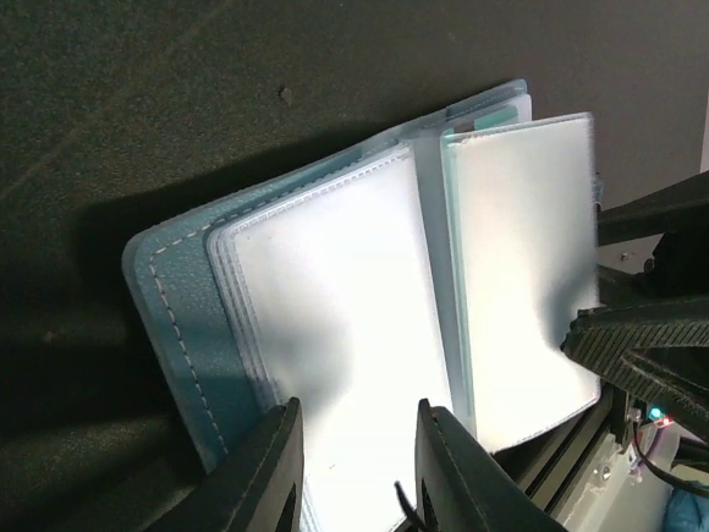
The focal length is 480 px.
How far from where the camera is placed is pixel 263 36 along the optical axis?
93 millimetres

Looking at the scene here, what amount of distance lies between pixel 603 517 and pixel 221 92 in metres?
0.409

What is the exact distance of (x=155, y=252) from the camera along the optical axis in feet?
0.244

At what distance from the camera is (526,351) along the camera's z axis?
150 mm

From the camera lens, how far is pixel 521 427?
16.1 cm

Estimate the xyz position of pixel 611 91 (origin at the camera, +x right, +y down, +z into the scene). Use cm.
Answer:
(14.3, -9.7, 26.3)

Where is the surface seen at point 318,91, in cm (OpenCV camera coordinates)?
(-0.8, -3.8, 10.5)

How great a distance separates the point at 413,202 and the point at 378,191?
13 mm

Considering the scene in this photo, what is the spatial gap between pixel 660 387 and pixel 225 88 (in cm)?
14.3

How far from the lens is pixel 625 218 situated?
0.165m

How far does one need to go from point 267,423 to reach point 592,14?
0.803 feet

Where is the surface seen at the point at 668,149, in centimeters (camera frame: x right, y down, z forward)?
(26.2, -9.7, 39.6)

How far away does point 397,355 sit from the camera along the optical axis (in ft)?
0.385

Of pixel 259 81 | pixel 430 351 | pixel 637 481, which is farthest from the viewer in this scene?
pixel 637 481

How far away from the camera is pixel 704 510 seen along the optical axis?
66.3cm

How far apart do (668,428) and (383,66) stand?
25.51 inches

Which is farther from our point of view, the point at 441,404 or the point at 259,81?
the point at 441,404

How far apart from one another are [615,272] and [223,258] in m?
0.168

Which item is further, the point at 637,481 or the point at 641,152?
the point at 637,481

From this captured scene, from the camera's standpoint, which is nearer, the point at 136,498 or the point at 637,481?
the point at 136,498

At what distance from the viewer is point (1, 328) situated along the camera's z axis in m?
0.067

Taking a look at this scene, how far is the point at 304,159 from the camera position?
10.5 centimetres

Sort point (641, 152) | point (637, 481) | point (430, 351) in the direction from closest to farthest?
point (430, 351)
point (641, 152)
point (637, 481)
